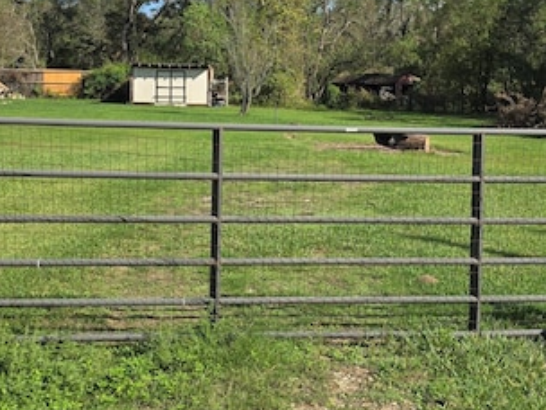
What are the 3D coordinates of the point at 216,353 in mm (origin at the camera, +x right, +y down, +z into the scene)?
(-320, 842, 4337)

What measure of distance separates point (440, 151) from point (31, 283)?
13.7 metres

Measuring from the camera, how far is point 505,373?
14.1 feet

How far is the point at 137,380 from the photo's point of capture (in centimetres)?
406

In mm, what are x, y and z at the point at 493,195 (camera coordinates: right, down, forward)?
(3063, -143, 10116)

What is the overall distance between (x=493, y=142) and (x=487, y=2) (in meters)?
31.6

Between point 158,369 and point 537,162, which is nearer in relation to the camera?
point 158,369

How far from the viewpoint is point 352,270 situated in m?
6.78

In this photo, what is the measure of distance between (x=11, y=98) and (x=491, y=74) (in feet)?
111

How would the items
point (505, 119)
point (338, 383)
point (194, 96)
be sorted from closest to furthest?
point (338, 383) → point (505, 119) → point (194, 96)

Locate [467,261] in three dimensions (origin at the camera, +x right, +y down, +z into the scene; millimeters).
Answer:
(1264, 362, 4757)

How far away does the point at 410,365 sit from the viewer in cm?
443

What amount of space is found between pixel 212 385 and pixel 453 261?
1766mm

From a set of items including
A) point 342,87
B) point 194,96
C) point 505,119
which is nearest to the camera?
point 505,119

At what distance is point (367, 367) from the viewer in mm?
4432

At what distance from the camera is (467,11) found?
49.1 m

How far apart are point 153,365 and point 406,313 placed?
2.03 meters

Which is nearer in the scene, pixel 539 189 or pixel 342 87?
pixel 539 189

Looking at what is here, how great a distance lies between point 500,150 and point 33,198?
38.6 feet

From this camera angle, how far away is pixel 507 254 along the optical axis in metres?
7.60

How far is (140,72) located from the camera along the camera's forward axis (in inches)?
2104

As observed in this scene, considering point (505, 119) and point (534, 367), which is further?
point (505, 119)

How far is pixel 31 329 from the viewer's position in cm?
472
